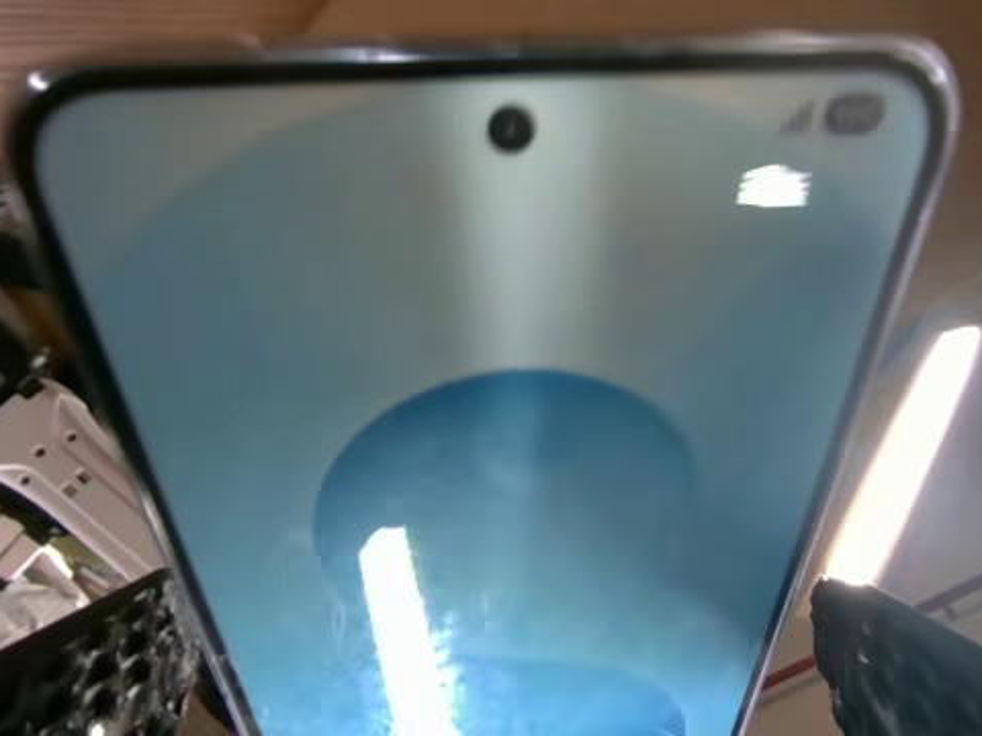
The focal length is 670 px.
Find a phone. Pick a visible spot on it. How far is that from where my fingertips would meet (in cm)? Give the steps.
Where the fingertips would meet: at (511, 604), depth ≈ 9.5 cm
Phone: at (479, 287), depth ≈ 7.2 cm
Forward = object depth − fingertip depth = 7.2 − 9.5 = -2.3 cm
Right of the fingertips ≈ -0.3 cm
Down from the fingertips ≈ -4.3 cm
Distance = √(forward² + right² + down²) = √((-2.3)² + (-0.3)² + (-4.3)²) = 4.9 cm
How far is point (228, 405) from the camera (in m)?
0.076
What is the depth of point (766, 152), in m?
0.067
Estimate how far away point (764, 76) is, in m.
0.064
